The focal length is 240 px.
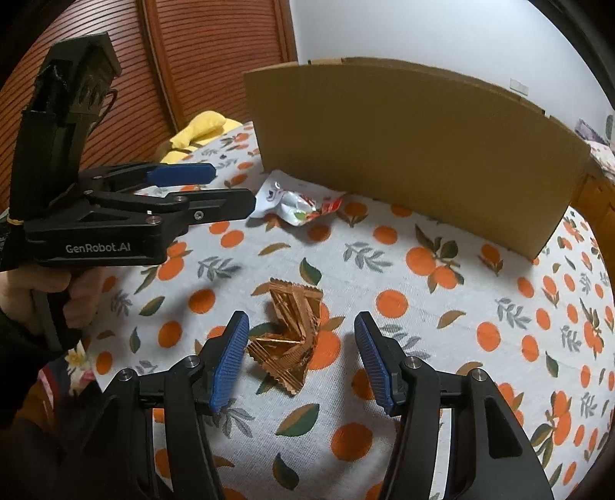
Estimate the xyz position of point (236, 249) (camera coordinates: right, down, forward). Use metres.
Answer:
(-0.052, -0.005, 0.186)

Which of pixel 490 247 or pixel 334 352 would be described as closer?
pixel 334 352

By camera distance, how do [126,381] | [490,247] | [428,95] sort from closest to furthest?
[126,381] < [428,95] < [490,247]

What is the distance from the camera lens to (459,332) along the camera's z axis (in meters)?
0.118

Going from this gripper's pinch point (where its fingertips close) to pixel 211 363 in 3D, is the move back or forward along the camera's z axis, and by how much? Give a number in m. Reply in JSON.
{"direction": "back", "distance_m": 0.054}

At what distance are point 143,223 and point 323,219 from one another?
0.146 metres

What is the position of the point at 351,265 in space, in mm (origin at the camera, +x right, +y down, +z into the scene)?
(35, 8, 163)

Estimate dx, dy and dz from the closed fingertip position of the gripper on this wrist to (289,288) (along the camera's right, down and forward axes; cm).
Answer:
(-0.7, -1.8, 0.0)

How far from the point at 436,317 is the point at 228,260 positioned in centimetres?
15.6

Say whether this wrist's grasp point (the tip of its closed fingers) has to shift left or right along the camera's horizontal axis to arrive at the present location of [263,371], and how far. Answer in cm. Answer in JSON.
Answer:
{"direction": "left", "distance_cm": 2.2}

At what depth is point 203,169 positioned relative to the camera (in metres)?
0.180

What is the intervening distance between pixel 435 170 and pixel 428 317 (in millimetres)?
109

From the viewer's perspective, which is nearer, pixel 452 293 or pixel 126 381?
pixel 126 381

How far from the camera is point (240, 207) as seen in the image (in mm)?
134

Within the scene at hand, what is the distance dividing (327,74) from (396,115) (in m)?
0.060

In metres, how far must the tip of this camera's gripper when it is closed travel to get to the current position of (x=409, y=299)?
0.070

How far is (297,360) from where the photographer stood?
4.27 inches

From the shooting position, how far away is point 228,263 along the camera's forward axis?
0.178 meters

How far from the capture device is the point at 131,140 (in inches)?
22.27

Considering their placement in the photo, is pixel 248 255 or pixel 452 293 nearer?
pixel 452 293

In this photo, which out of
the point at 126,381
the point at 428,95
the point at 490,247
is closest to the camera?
the point at 126,381

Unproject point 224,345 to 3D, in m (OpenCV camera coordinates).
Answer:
(-0.031, 0.036, 0.087)

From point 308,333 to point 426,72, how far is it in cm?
17.4

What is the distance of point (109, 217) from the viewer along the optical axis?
0.076 m

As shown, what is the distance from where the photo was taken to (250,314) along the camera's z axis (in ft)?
0.481

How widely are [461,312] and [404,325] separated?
43 mm

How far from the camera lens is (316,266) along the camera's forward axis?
0.166 meters
